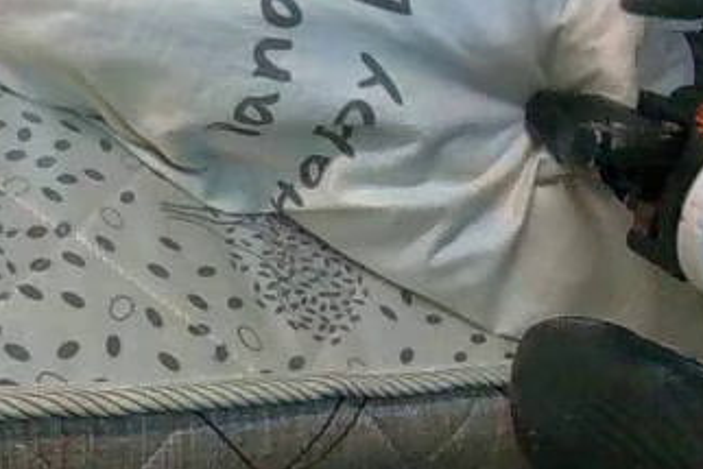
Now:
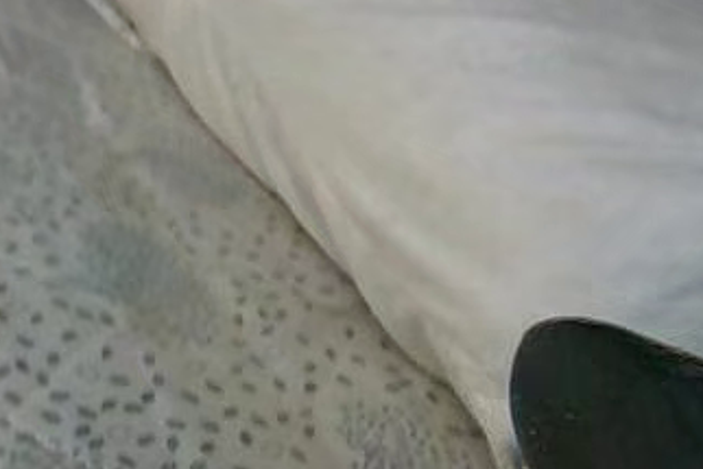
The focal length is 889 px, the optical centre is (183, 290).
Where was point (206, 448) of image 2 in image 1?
[60, 145]
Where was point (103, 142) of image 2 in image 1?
out of view
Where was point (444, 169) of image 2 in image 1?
out of view
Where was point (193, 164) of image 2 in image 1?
out of view
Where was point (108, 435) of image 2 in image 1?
out of view
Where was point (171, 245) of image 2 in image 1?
out of view
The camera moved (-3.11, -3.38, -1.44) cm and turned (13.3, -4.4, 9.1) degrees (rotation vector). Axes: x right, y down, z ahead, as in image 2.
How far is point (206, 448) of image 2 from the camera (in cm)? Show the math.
Same point in image 1: (60, 145)
Lens distortion: small
Without the rotation = (60, 145) rotated by (-13.3, 4.4, -9.1) degrees = (125, 368)
Disparity in x = 125 - 206 = -81 px
Pixels from centre = 125 - 183 = -58 px
Depth = (focal length * move right - pixels from centre * move ahead) / disparity = (889 * (-3.11) - (-58) * (-1.44)) / (-81) = (-2764.79 - 83.52) / (-81) = -2848.31 / (-81) = 35.2 cm
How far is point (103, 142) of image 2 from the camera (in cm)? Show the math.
Same point in image 1: out of view, so can't triangulate
Estimated depth ~ 56.2 cm
